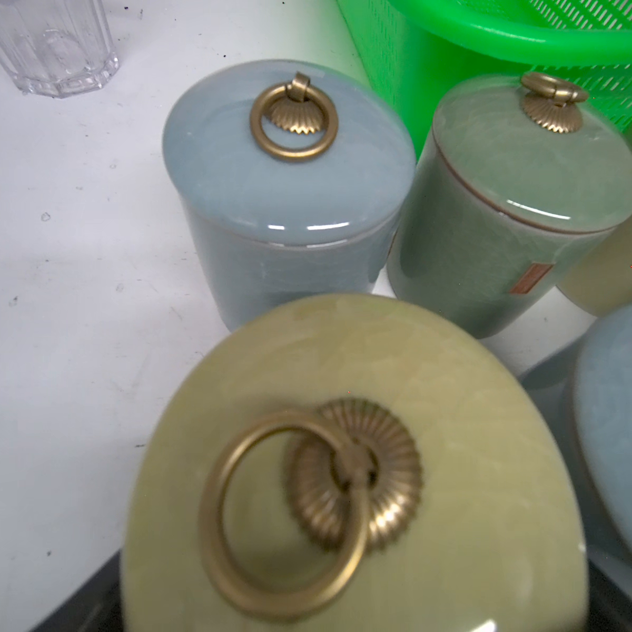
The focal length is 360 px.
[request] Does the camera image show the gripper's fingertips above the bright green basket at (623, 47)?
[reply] no
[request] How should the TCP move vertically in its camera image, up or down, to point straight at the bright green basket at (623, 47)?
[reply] up
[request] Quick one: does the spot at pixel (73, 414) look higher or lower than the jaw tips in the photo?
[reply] higher
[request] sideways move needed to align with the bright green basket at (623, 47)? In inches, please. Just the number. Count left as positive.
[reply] -5
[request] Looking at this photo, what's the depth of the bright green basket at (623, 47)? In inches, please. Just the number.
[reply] 6
